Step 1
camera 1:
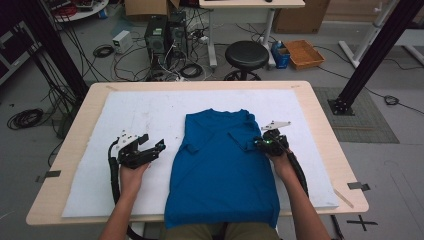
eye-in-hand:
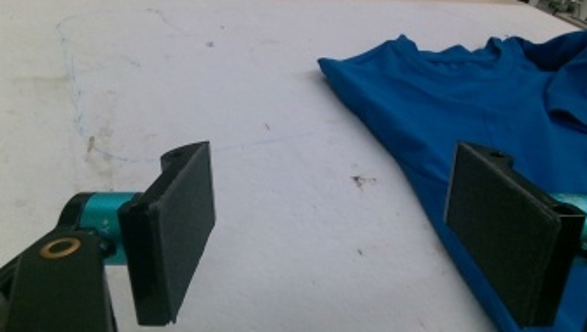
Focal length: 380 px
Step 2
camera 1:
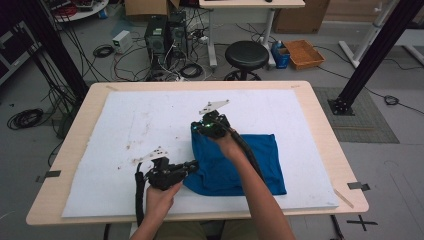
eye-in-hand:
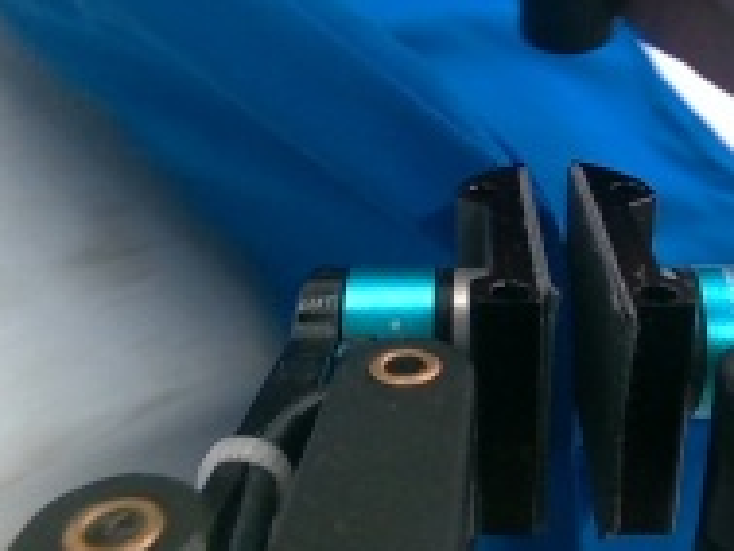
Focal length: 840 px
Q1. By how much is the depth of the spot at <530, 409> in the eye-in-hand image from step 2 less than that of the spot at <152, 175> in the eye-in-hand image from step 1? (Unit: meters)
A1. 0.081

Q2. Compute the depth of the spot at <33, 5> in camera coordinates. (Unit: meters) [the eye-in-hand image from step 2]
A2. 0.168

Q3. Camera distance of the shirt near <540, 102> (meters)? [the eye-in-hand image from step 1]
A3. 0.291

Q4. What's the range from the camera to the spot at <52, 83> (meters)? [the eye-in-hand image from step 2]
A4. 0.198

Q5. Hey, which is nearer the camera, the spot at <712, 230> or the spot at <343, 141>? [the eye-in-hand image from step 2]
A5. spot at <343, 141>

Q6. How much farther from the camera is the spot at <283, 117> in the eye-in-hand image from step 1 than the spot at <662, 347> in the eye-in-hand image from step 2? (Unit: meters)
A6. 0.138

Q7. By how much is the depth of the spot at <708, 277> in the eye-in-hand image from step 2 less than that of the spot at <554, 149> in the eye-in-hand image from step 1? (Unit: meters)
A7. 0.160

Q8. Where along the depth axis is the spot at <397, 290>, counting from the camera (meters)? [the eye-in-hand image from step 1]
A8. 0.144

